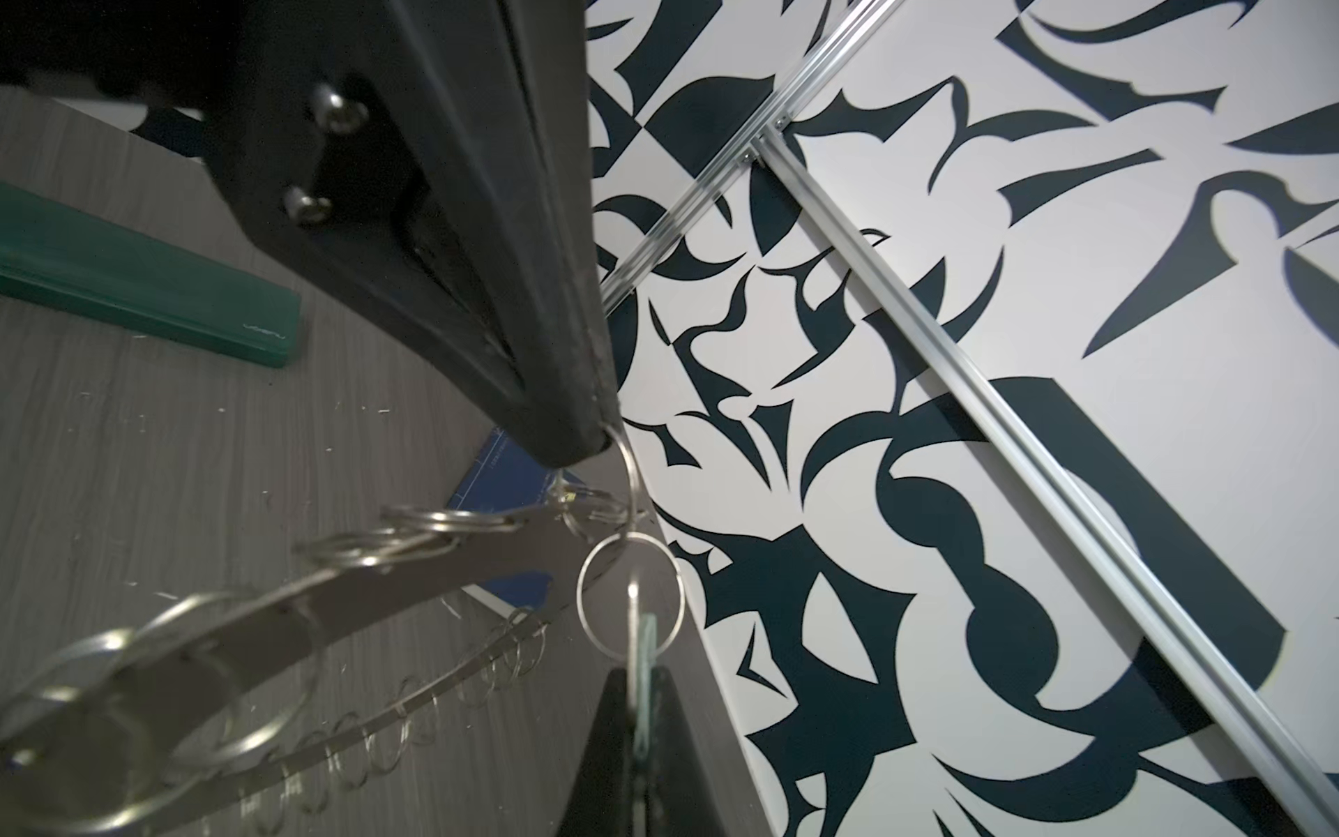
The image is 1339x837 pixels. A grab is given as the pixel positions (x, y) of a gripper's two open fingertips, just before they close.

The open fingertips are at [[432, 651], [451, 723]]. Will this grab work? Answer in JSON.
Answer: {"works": true}

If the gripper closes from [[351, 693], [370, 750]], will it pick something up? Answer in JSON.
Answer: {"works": false, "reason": "misses"}

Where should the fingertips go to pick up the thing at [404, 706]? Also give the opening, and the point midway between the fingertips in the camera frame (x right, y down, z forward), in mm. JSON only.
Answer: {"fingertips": [[435, 661], [448, 712]], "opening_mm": 35, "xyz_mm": [-148, 184, 350]}

